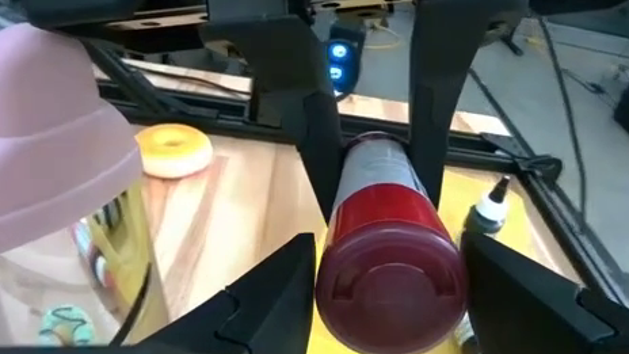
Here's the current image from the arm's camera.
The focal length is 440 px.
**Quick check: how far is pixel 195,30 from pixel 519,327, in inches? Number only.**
5.9

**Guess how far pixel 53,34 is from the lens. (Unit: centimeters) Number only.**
14.0

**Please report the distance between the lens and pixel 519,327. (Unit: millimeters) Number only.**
74

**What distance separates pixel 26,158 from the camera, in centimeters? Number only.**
14.7

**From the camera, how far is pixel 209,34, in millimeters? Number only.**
123

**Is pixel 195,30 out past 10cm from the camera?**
Yes

